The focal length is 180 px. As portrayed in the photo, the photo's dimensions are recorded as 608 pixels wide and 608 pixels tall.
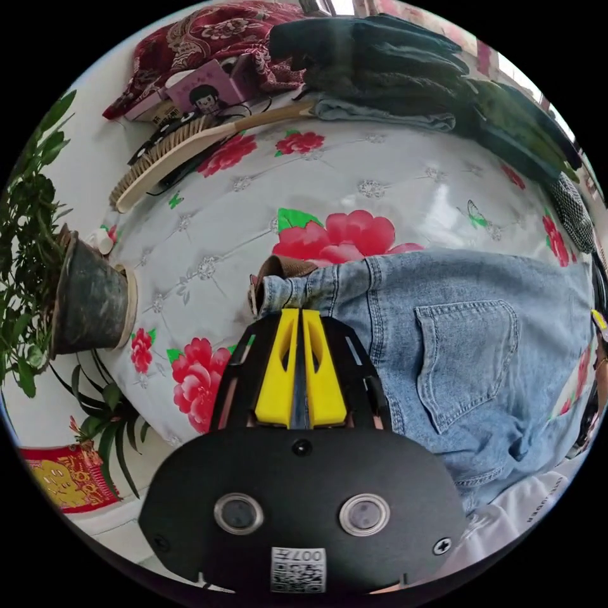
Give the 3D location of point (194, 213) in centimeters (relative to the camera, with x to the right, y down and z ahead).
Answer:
(-21.2, -18.1, 27.1)

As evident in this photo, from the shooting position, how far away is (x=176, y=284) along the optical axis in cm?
25.5

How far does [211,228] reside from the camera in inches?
10.00

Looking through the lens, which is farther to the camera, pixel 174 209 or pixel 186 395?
pixel 174 209

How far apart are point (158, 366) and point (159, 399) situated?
63mm

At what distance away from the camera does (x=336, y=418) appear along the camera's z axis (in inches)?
2.38

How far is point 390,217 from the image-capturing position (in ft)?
0.67

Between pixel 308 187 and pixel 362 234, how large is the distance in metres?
0.11

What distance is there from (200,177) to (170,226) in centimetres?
12.8

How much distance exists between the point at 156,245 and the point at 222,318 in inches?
10.33

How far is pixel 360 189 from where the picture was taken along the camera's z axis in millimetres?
216

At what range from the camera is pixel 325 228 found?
0.709ft

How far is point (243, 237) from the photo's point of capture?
0.24 meters

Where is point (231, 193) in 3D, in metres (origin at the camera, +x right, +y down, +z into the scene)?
(-0.130, -0.201, 0.258)

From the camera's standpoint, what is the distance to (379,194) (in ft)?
0.69

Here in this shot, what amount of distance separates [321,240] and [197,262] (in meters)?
0.20

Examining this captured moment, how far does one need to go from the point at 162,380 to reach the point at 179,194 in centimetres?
39.4

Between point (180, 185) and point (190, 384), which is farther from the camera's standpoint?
point (180, 185)

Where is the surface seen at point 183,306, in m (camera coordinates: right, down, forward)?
(-0.195, -0.003, 0.246)

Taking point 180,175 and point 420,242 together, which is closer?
point 420,242

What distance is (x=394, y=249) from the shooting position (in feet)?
0.65
